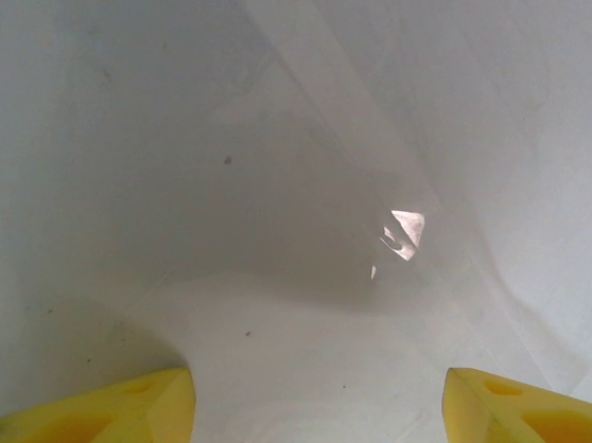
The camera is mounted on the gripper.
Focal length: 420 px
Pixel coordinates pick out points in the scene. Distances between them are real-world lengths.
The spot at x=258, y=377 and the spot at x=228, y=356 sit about 1.1 cm from each other.
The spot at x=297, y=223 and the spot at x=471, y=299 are 5.7 cm apart.
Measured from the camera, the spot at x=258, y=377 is 10.0 cm away.
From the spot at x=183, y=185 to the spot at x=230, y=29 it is 2.8 cm.
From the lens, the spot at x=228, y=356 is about 9.5 cm away.
